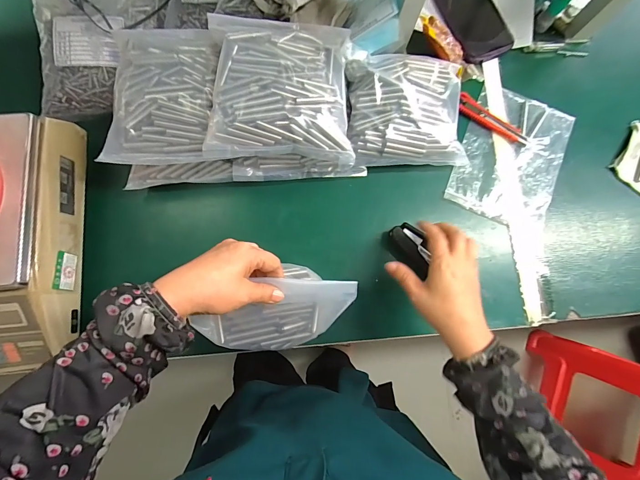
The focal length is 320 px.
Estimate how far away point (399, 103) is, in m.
0.423
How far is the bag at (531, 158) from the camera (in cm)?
47.5
